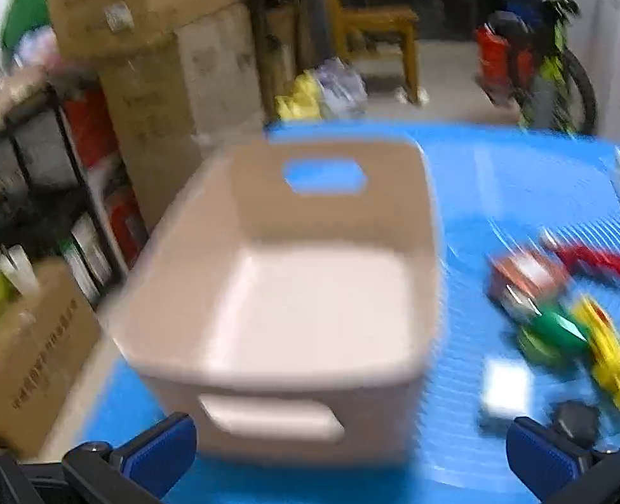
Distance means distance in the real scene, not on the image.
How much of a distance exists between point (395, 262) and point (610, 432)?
258 mm

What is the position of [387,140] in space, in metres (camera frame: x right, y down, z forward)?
(0.072, -0.107, 0.439)

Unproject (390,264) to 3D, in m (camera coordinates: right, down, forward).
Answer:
(0.079, 0.012, 0.462)

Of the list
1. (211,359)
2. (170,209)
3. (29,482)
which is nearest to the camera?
(29,482)

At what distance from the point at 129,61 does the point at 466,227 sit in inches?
33.24

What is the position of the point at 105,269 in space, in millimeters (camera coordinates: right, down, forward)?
(-546, 34, 1185)

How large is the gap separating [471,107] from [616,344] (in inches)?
74.61

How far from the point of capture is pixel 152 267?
323mm

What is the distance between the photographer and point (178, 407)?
0.264 meters

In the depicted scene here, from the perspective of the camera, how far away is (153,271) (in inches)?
12.81

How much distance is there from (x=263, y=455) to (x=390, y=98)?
2089mm

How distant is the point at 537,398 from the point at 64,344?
0.942 meters

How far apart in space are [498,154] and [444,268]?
284 mm

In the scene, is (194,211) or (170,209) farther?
(170,209)

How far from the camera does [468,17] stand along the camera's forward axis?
2.822 metres

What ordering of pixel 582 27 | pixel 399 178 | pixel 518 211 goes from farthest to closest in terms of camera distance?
pixel 582 27 > pixel 518 211 > pixel 399 178

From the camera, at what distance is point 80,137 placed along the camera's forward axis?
40.82 inches

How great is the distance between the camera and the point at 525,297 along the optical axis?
14.19 inches

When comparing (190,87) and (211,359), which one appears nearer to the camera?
(211,359)

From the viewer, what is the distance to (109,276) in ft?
3.946

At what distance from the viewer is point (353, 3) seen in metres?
2.818

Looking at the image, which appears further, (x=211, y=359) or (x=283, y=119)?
(x=283, y=119)

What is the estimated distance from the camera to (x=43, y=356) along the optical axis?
85.9 cm
